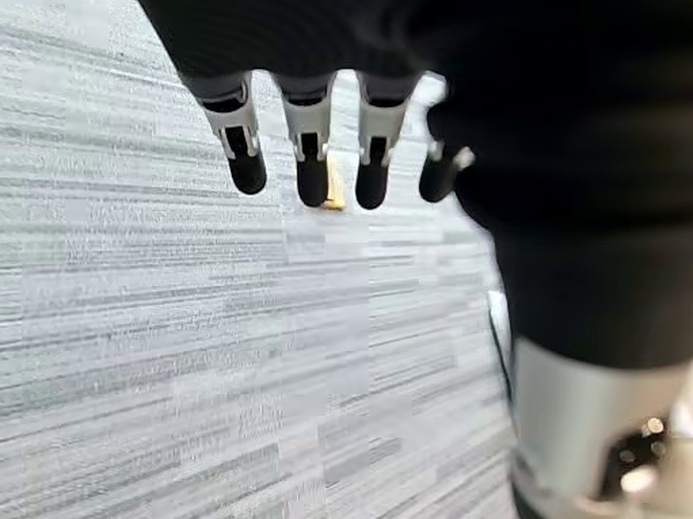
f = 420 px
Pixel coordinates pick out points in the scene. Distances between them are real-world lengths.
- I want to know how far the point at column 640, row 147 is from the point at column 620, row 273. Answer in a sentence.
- That's roughly 1.5 cm.
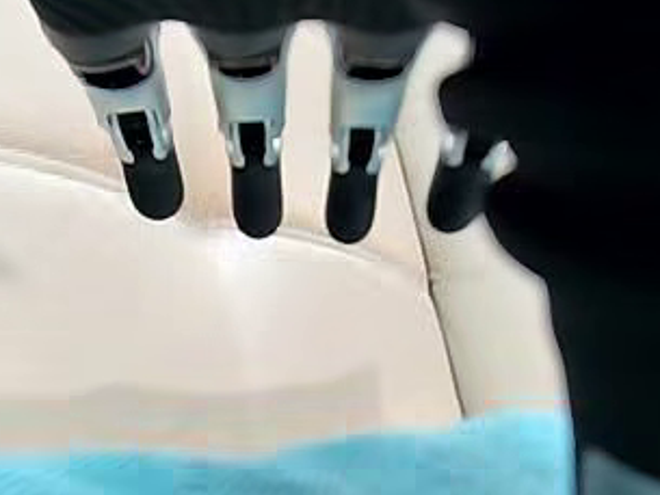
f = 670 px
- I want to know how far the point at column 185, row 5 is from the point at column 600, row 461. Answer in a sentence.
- That's roughly 7.6 cm.
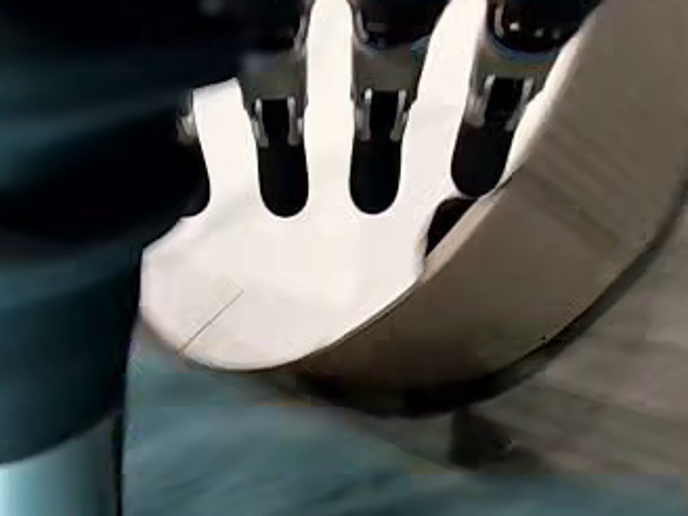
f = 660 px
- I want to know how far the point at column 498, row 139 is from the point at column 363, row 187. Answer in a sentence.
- That's roughly 3.3 cm.
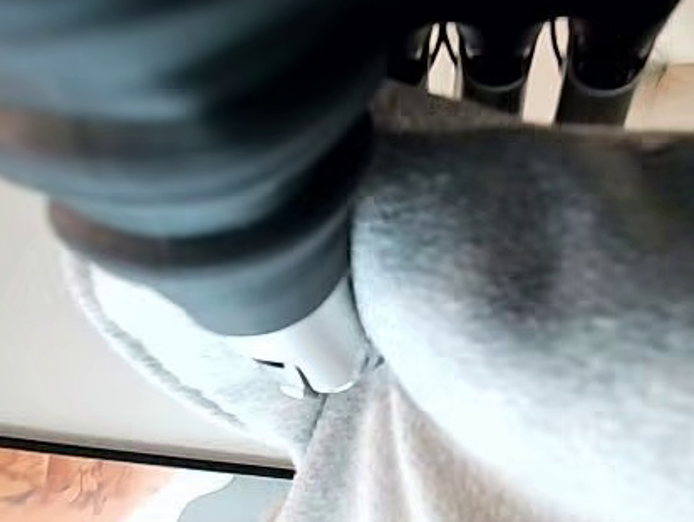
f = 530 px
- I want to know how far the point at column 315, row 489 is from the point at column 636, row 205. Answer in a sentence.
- That's roughly 8.8 cm.
